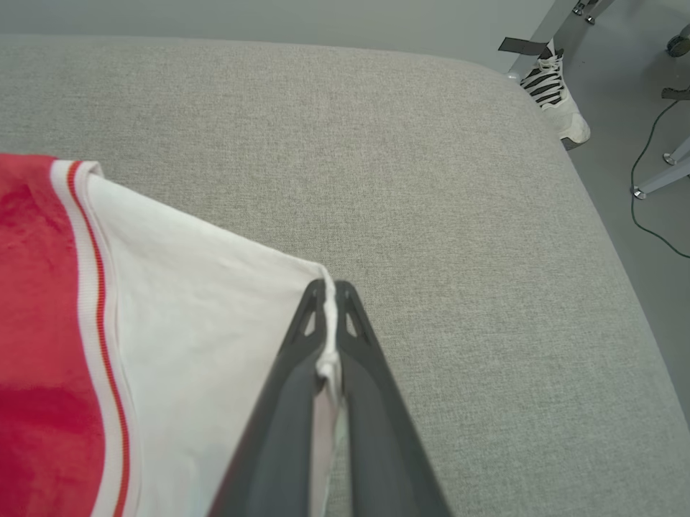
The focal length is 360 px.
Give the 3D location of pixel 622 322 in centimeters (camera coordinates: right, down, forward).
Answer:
(17.6, 4.1, 23.4)

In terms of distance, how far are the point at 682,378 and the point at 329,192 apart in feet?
2.38

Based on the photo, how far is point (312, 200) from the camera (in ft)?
0.69

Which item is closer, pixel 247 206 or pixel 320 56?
pixel 247 206

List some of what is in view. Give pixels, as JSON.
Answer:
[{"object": "cable", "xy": [632, 212]}]

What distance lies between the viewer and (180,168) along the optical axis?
199 mm

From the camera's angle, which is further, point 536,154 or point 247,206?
point 536,154

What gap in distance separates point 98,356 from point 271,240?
0.10 m

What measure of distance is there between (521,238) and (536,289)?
3.5cm

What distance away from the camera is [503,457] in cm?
17.9

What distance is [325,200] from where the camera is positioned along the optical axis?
21.3cm

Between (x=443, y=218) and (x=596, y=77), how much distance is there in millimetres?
1103

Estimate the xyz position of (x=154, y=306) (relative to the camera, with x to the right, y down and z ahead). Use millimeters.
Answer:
(-85, 22, 151)

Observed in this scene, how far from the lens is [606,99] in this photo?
951mm

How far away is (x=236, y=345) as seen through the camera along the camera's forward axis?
0.15 m

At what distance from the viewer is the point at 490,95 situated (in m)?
0.30

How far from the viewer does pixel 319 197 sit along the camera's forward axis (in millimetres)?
213

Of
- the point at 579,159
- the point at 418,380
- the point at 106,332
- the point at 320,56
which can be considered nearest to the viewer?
the point at 106,332
